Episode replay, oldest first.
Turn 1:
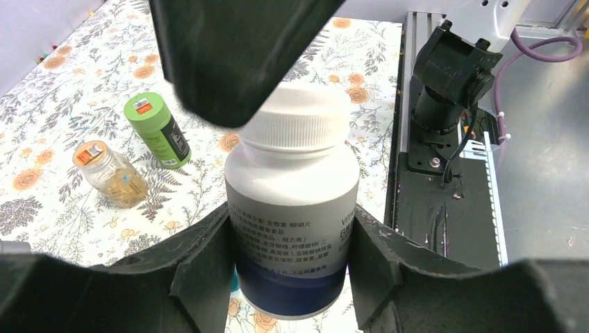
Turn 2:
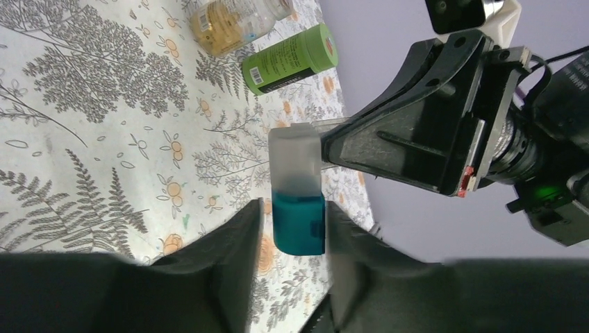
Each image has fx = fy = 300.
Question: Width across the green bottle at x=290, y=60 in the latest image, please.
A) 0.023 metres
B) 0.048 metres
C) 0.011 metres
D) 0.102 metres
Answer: B

